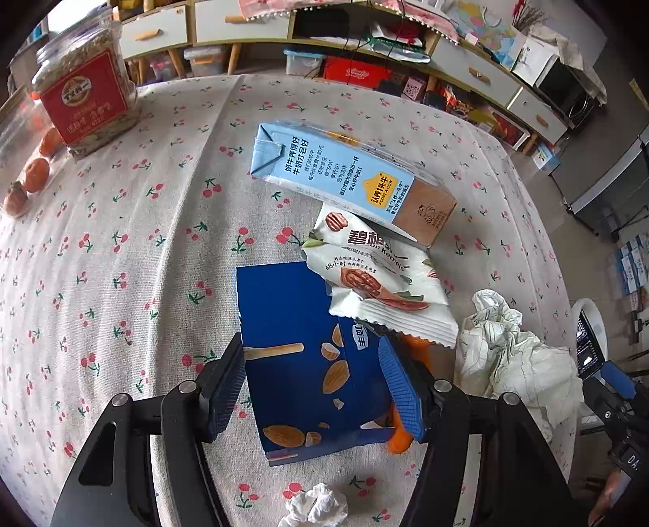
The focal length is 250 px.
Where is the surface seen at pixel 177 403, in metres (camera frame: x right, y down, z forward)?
(-0.044, 0.041, 0.062)

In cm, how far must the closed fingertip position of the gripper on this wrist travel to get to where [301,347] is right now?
2.9

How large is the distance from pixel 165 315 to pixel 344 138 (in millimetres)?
139

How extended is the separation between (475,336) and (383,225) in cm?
8.4

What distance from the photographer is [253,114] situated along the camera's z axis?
7.28 inches

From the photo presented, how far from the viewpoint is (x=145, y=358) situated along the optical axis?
10.2 centimetres

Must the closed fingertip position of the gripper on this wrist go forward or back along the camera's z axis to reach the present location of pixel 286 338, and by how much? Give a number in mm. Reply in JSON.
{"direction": "back", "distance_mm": 27}

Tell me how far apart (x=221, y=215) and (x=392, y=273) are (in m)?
0.105

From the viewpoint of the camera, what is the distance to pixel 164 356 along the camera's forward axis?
0.106 meters

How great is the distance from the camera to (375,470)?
0.102 meters

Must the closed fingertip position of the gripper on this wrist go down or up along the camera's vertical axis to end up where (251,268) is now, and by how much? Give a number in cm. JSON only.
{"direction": "up", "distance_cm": 3.7}

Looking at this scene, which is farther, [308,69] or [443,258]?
[308,69]

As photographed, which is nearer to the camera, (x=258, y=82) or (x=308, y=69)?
(x=258, y=82)

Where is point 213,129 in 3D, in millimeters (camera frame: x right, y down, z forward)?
(-85, -119, 168)

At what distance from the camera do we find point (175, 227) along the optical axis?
0.131 metres

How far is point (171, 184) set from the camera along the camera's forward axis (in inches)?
5.62

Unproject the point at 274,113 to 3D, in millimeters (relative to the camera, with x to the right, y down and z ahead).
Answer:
(-38, -145, 190)

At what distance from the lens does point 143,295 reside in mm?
114

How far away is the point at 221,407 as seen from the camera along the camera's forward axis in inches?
2.78

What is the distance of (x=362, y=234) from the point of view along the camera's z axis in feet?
0.422

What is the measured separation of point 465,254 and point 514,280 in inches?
2.41

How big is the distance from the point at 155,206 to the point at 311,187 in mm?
103

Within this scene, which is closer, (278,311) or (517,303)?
(278,311)

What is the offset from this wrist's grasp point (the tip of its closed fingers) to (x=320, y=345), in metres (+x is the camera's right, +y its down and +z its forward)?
(0.002, -0.004, -0.025)

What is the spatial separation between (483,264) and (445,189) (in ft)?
0.267

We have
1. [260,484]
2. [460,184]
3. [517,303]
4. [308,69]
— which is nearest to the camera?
[260,484]

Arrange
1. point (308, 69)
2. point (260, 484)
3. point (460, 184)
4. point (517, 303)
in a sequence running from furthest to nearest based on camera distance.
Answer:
1. point (308, 69)
2. point (460, 184)
3. point (517, 303)
4. point (260, 484)
